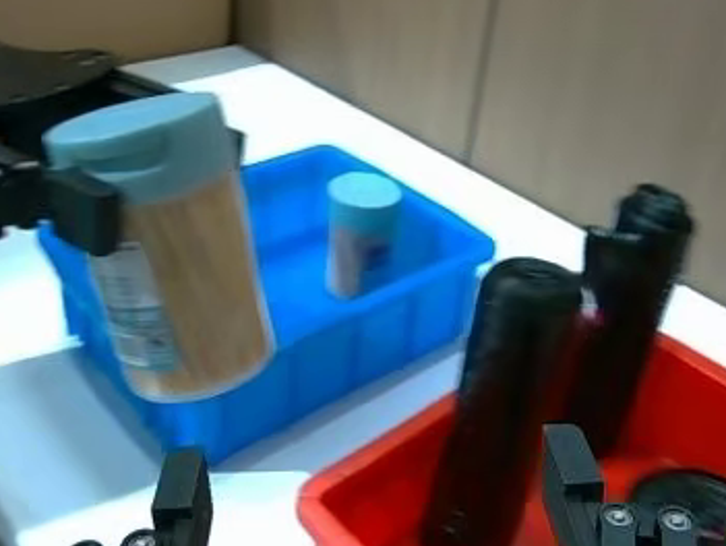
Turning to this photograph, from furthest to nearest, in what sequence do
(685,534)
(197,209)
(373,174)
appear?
(373,174) > (197,209) > (685,534)

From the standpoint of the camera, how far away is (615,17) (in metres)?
0.61

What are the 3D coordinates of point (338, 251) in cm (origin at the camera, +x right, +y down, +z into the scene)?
(-1.7, -1.5, 55.0)

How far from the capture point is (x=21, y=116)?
23.5 cm

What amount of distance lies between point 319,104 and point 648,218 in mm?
527

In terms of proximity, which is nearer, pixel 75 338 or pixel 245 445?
pixel 245 445

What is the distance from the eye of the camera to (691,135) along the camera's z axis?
60.0 centimetres

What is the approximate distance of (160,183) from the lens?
8.23 inches

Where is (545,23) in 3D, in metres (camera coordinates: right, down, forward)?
(0.151, -0.207, 0.662)

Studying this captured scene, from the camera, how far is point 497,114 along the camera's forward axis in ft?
2.40

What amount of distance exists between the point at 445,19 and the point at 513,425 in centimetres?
49.1

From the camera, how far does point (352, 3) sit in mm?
820

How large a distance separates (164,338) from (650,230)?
262 millimetres

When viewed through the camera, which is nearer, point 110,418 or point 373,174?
point 110,418

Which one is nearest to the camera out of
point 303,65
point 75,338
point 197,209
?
point 197,209

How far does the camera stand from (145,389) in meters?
0.24

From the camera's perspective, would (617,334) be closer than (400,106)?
Yes

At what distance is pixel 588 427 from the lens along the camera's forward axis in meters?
0.46

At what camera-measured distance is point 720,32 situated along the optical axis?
558 mm

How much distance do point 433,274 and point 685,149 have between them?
250 millimetres

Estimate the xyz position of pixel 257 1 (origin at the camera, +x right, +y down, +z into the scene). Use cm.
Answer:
(-12.4, -32.0, 93.5)

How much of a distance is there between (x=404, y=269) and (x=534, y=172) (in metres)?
0.20

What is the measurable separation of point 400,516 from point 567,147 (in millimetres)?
391
